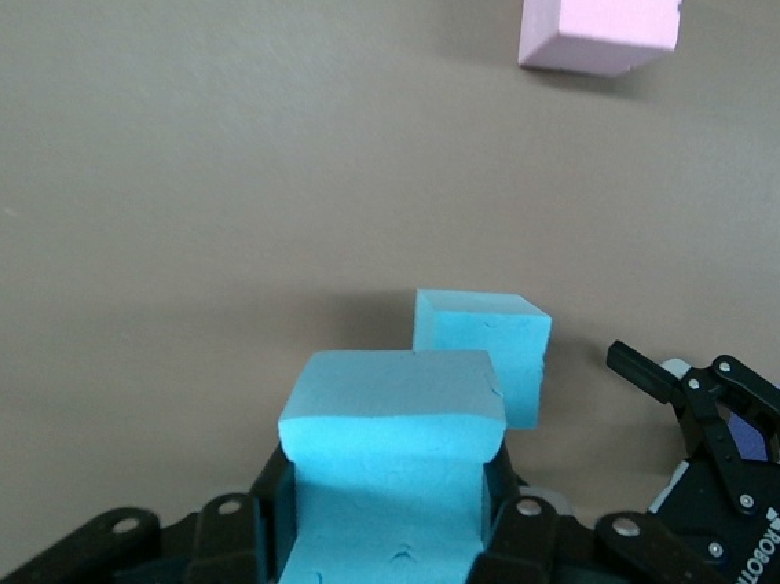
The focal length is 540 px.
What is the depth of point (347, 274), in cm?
30.8
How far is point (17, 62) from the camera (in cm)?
27.1
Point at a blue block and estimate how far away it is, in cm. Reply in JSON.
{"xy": [390, 433], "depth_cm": 13.0}
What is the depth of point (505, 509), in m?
0.114
